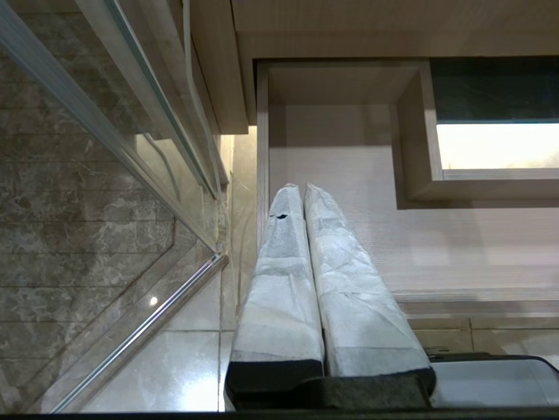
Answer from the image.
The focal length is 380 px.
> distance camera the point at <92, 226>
~877 mm
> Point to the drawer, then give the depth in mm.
<477, 244>, 656 mm
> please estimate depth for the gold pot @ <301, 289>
This photo doesn't show any gold pot.
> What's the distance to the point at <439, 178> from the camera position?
~564 mm
